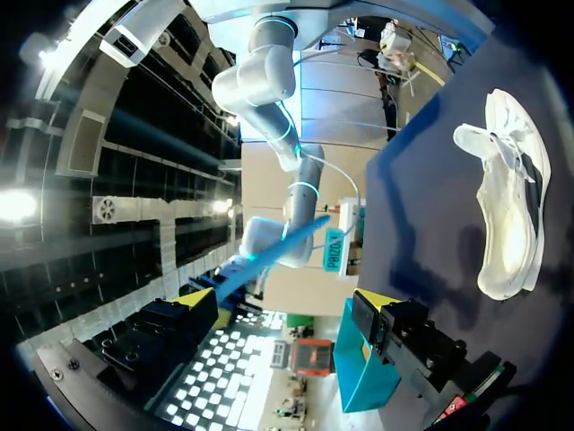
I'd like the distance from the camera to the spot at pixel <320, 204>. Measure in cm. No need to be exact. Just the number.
221
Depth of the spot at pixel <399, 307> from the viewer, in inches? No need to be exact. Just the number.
3
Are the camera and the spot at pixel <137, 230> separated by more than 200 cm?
yes
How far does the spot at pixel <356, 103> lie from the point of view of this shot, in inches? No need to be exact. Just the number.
78
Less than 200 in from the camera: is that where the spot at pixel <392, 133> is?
yes
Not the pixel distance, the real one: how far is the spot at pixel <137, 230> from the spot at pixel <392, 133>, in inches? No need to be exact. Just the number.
242
